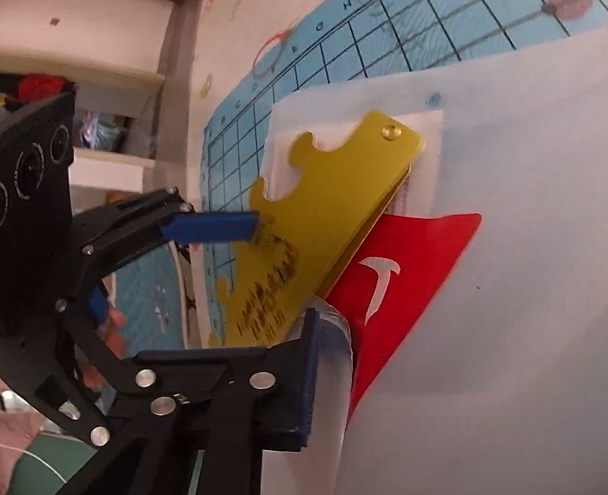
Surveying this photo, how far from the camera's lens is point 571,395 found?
0.073m

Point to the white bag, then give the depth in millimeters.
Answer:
(569, 263), 78 millimeters

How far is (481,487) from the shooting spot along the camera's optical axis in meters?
0.091

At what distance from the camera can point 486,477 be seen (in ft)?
0.296

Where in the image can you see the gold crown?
(322, 222)

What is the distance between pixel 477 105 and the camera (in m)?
0.103

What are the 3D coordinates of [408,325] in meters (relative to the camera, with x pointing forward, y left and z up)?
(0.122, -0.041, -0.032)

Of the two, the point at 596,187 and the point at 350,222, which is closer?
the point at 596,187

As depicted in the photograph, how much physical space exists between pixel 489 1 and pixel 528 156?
7.5cm

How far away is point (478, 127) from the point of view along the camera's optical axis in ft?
0.337

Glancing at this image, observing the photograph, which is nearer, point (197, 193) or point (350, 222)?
point (350, 222)

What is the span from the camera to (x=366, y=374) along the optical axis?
13.4 centimetres

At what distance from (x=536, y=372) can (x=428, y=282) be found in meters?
0.055

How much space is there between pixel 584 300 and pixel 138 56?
9.737 feet

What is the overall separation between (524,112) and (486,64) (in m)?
0.027

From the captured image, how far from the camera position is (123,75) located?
1998 mm

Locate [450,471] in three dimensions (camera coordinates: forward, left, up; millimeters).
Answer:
(102, -59, -96)

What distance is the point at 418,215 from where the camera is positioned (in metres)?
0.122

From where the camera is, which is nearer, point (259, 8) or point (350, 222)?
point (350, 222)
